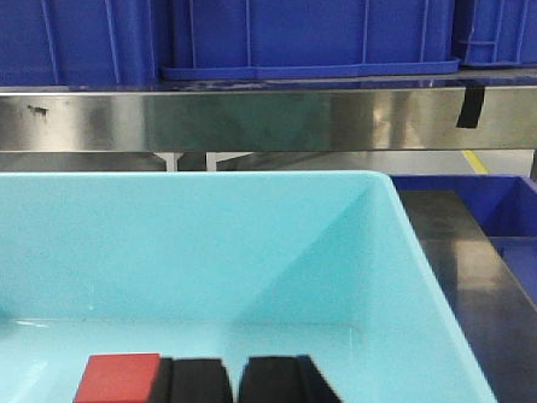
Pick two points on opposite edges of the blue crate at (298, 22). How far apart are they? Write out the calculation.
Real size: about 32.3 cm
Edges: (174, 22), (451, 22)
Apparent size = 451 - 174 = 277 px
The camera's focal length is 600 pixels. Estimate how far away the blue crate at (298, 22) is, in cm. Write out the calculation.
Distance = focal length * real size / apparent size = 600 * 32.3 / 277 = 70.0 cm
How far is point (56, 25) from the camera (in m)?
0.619
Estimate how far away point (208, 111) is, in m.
0.559
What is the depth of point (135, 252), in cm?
36.5
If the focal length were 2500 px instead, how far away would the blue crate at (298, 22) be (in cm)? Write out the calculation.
Distance = focal length * real size / apparent size = 2500 * 32.3 / 277 = 291.5 cm
